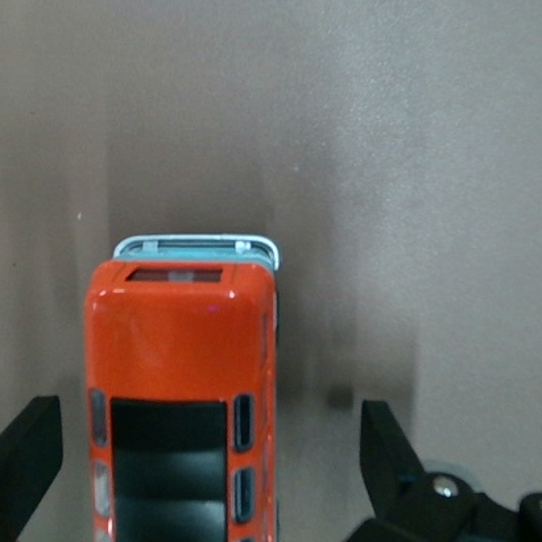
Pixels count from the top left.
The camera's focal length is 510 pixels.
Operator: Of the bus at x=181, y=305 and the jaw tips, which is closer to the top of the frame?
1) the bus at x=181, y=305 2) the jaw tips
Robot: 1
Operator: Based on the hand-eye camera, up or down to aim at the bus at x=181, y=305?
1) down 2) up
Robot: 2
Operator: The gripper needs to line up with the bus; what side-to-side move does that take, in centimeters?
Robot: 0.5 centimetres to the left
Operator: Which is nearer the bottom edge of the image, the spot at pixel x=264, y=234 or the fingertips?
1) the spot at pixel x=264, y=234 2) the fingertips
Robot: 2
